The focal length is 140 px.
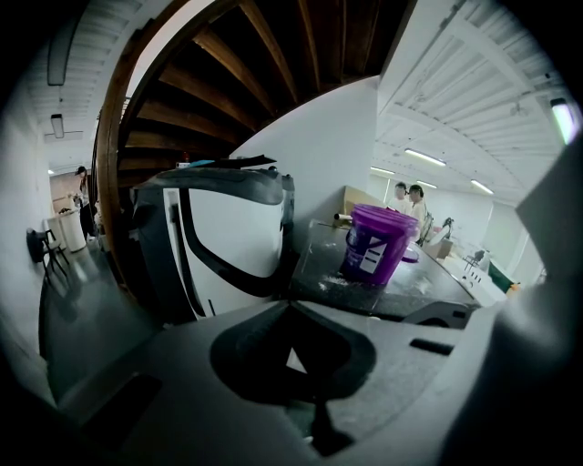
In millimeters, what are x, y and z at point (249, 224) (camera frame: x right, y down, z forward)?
(-122, -28, 416)

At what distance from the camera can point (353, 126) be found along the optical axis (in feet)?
3.825

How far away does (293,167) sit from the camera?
57.28 inches

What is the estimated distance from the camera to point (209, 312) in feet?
1.624

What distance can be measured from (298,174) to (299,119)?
2.009 feet

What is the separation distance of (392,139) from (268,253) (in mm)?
4050

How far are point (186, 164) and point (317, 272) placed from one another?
2.639 feet

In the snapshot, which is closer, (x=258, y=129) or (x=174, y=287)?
(x=174, y=287)

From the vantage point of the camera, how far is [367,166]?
1.312m

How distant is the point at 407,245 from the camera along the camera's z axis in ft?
0.817

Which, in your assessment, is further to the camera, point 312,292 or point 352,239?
point 352,239

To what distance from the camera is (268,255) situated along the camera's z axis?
1.637ft

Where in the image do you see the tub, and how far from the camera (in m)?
[378, 240], 0.251 m

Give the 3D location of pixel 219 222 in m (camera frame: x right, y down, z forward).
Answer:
(-0.208, -0.033, 0.393)

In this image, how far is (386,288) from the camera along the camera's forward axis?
270 mm

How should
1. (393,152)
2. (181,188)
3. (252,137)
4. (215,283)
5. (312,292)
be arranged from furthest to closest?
(393,152) > (252,137) > (215,283) > (181,188) > (312,292)

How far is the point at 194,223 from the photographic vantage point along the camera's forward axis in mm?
382

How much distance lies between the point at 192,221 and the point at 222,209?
0.111m
